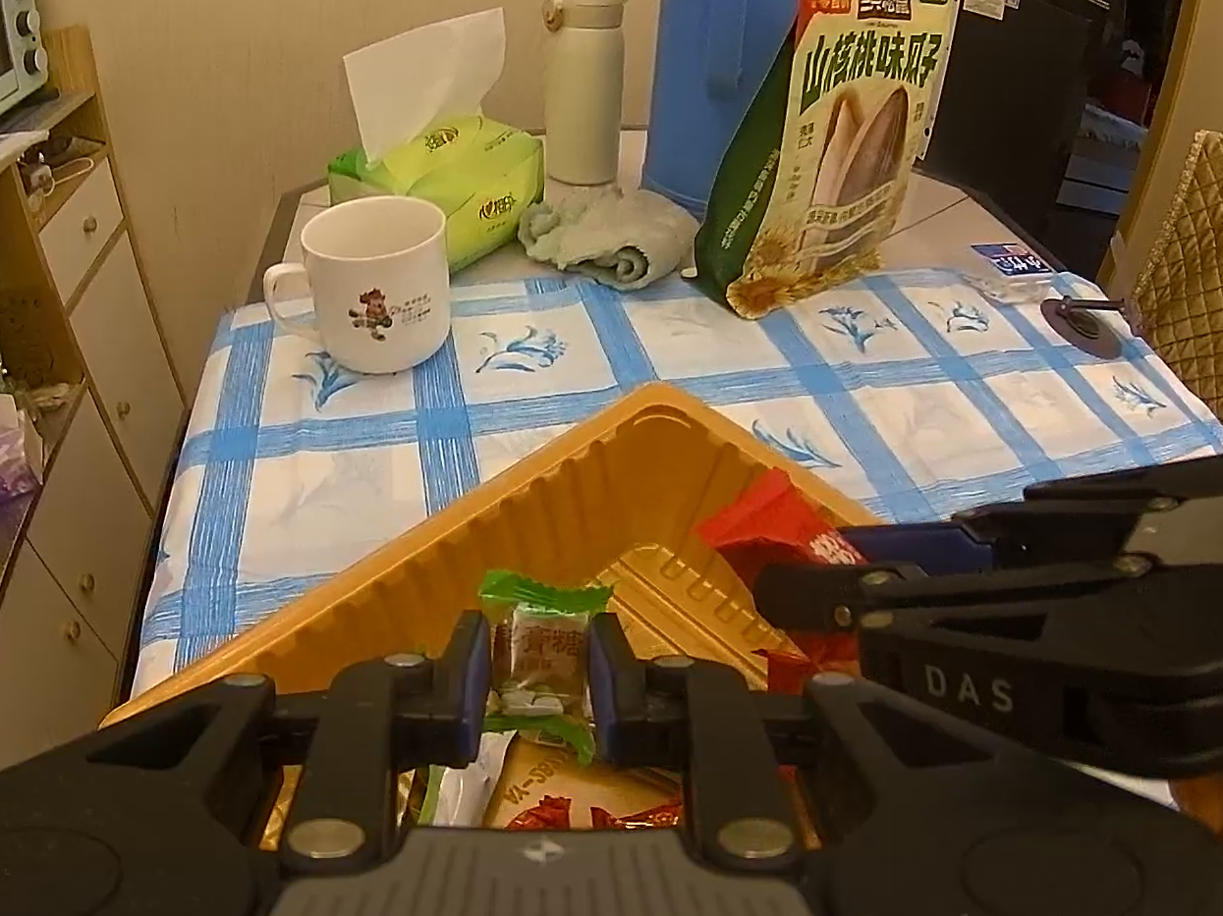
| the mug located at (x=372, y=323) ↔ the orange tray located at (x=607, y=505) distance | 17 centimeters |
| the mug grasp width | 11 centimeters |
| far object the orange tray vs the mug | The mug |
